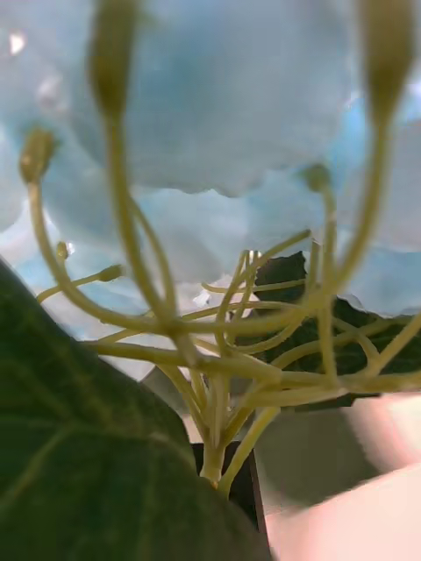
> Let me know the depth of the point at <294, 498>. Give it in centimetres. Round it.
approximately 24 cm
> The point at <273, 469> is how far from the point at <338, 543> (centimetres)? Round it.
approximately 6 cm
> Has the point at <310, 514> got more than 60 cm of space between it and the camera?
no
